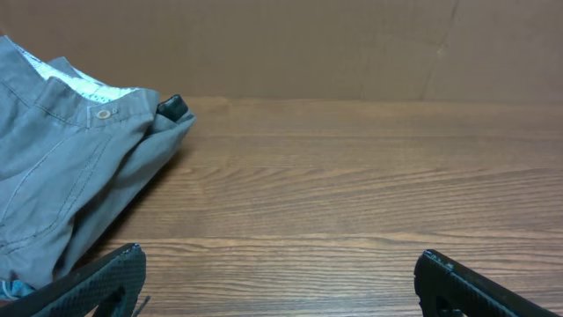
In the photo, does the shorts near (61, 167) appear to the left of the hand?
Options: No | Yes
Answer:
Yes
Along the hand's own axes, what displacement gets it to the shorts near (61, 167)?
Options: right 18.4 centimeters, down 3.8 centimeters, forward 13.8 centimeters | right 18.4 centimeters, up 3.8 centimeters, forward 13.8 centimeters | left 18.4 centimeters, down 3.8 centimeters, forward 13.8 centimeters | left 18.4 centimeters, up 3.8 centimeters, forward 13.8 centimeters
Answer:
left 18.4 centimeters, down 3.8 centimeters, forward 13.8 centimeters
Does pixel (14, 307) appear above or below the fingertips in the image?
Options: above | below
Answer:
below
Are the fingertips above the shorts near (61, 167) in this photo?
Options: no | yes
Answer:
no
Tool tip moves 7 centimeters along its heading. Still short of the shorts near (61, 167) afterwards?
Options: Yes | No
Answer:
Yes
